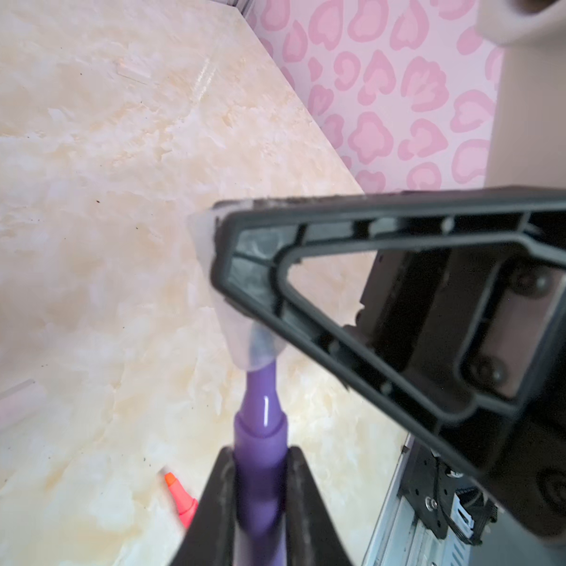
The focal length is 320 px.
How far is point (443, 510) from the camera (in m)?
0.35
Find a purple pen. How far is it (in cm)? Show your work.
Pixel: (259, 428)
Edges: (236, 464), (285, 464)
Span in pixels = 285 - 236 = 49 px
Actual span ≈ 1.2 cm
Depth = focal length · actual span / span in pixels = 320 · 1.2 / 49 = 7.8 cm
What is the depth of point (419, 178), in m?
0.61
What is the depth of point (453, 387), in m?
0.08
